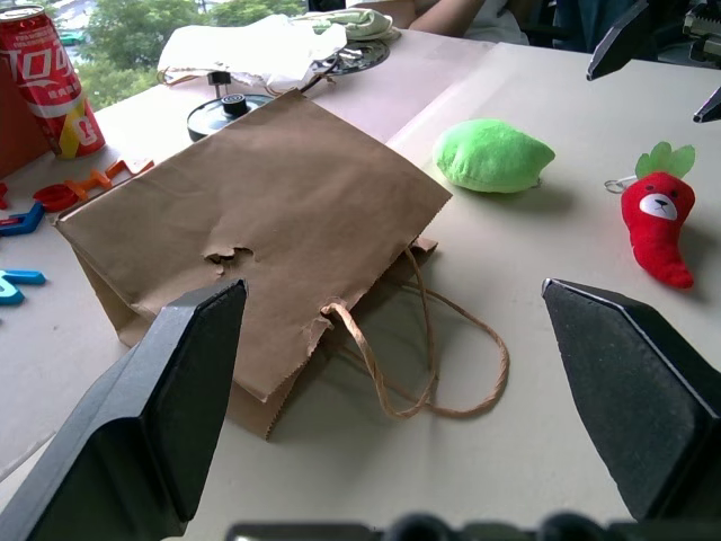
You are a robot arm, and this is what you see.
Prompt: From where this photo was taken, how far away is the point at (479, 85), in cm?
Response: 56.7 cm

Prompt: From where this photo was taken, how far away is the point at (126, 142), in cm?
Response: 51.2 cm

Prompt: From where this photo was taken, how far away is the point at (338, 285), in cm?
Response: 25.7 cm

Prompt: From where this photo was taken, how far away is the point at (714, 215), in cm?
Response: 35.5 cm

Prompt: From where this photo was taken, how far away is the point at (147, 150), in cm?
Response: 49.6 cm

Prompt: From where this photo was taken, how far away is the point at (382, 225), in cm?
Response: 28.5 cm

